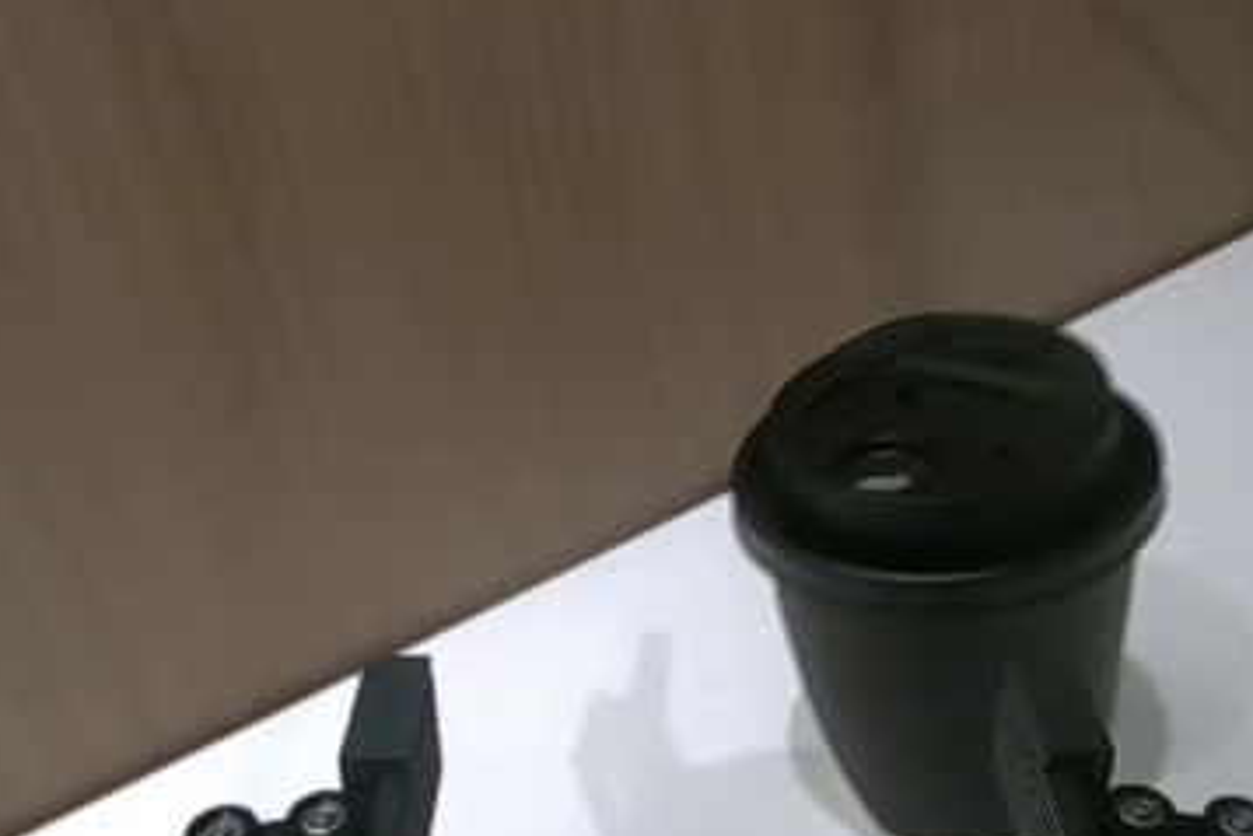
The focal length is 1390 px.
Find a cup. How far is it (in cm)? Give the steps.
Pixel: (946, 487)
Opposite edges: (791, 648), (1164, 495)
Size in pixels = sqrt((1164 - 791)^2 + (648 - 495)^2) = 403 px
True size: about 8.3 cm
Depth = focal length * true size / size in pixels = 1390 * 8.3 / 403 = 28.6 cm
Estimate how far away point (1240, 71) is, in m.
0.555
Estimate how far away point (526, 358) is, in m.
0.421
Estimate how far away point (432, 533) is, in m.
0.424
